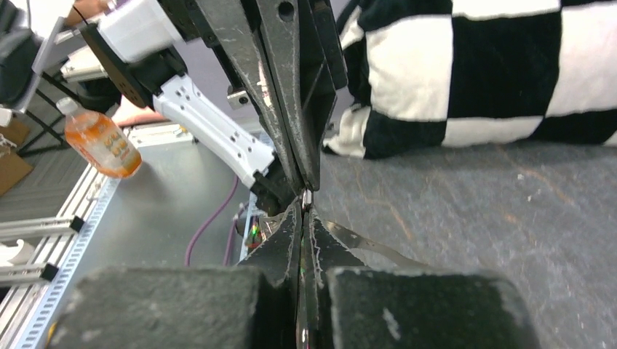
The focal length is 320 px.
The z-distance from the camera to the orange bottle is 64.5cm.
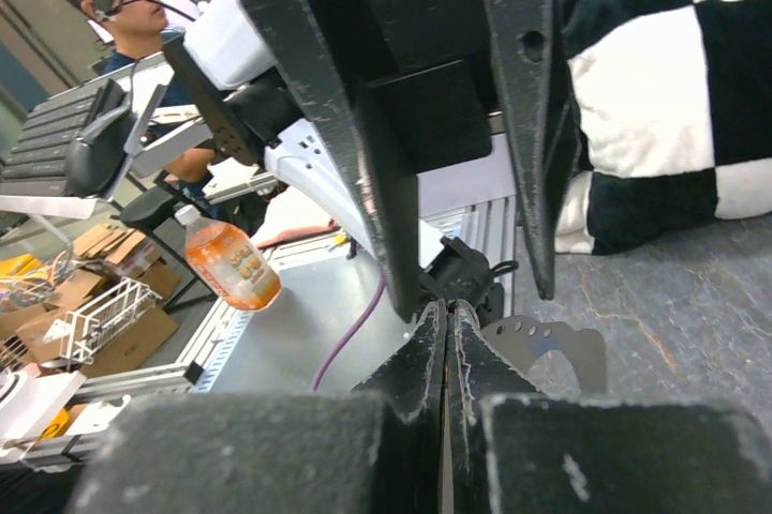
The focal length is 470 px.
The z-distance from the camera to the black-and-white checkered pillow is 43.6cm.
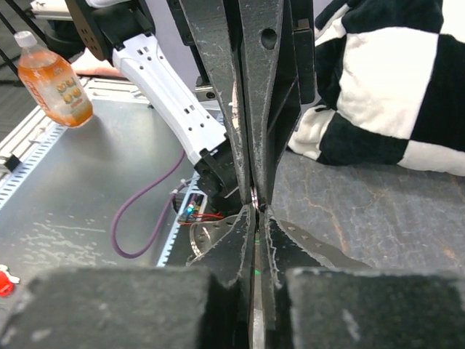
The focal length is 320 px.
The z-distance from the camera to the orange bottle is 61.7cm.
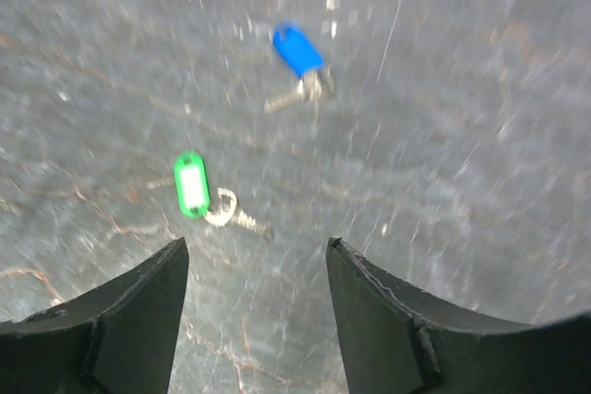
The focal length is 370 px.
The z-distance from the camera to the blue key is 27.2cm.
